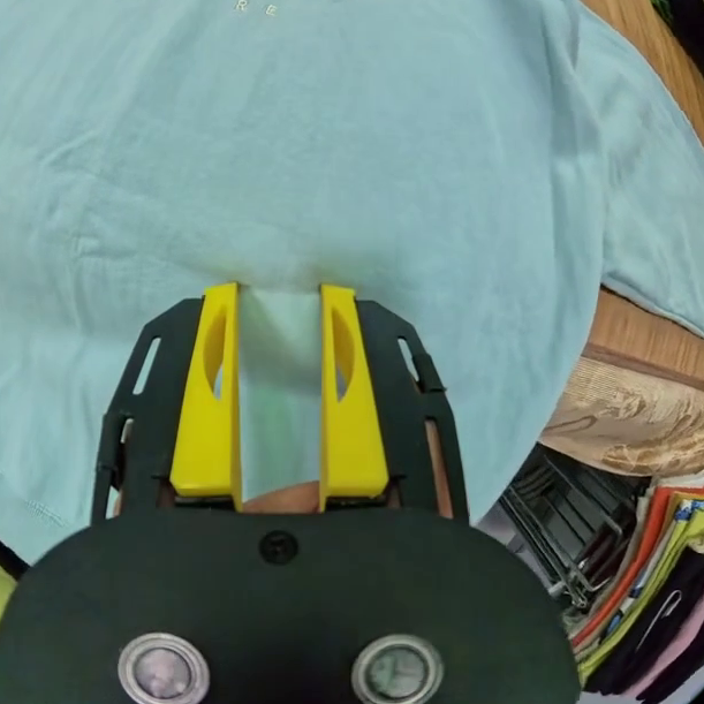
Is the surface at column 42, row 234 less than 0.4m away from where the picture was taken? yes
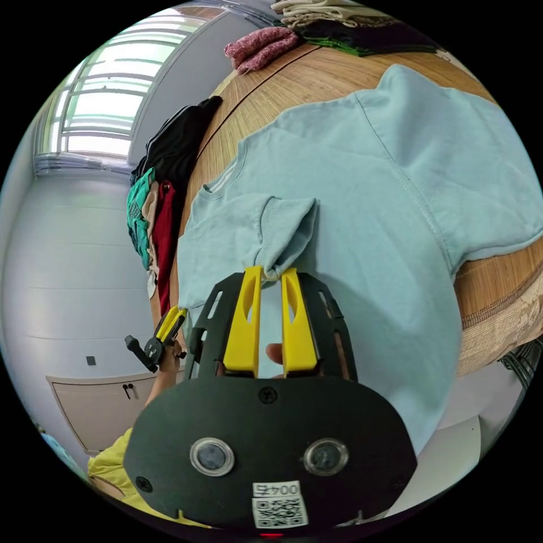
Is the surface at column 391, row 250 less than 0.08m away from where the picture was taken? no
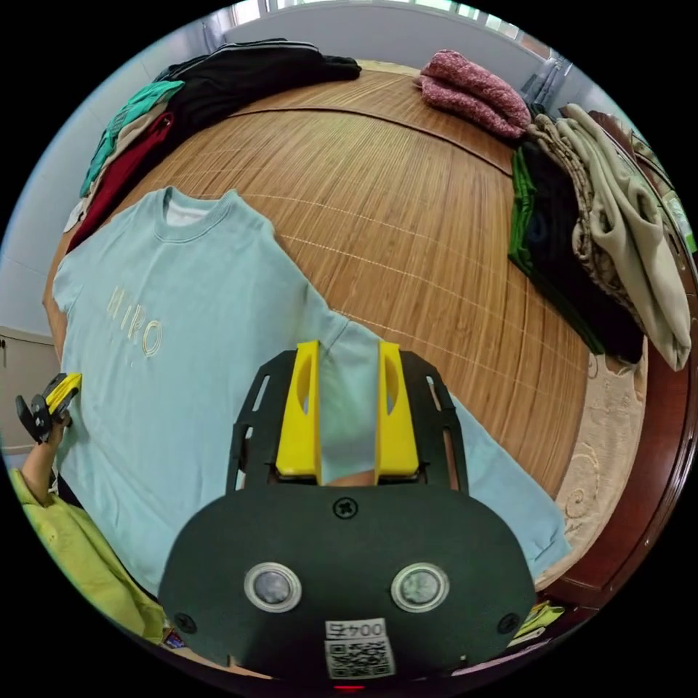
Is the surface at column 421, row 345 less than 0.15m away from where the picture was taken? no
